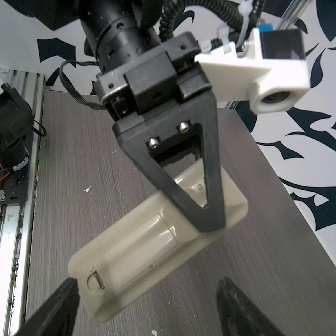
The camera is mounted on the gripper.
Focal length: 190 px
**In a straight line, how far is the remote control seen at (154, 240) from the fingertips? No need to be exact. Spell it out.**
four centimetres

